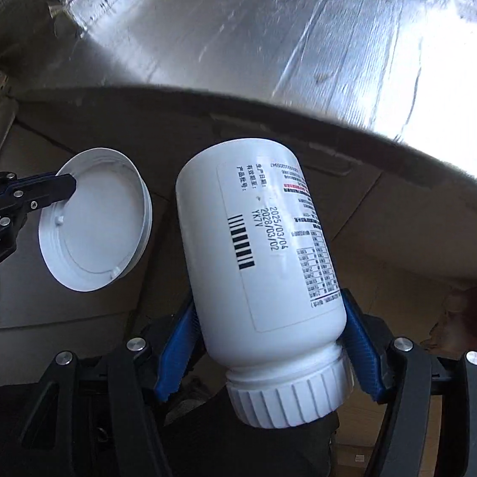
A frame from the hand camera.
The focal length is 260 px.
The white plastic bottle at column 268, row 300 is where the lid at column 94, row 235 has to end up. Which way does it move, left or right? right
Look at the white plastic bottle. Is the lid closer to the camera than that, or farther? farther
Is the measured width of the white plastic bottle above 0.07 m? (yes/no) no
